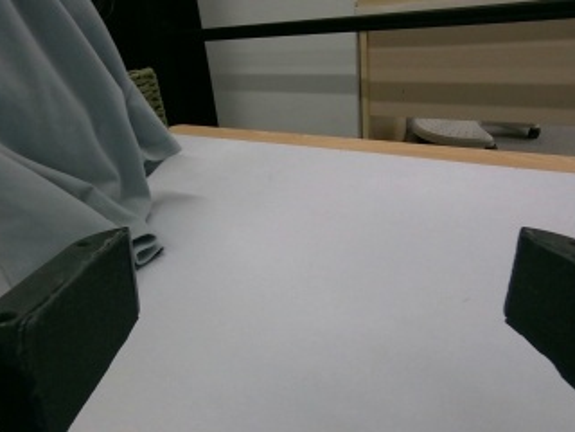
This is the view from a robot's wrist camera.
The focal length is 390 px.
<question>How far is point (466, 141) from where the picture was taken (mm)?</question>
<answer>1788 millimetres</answer>
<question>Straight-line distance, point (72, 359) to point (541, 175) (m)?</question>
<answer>0.428 metres</answer>
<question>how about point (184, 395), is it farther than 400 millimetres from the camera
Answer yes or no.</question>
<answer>no</answer>
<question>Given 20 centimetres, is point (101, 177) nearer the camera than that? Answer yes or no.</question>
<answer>no</answer>
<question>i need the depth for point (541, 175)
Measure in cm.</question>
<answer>37.9 centimetres</answer>
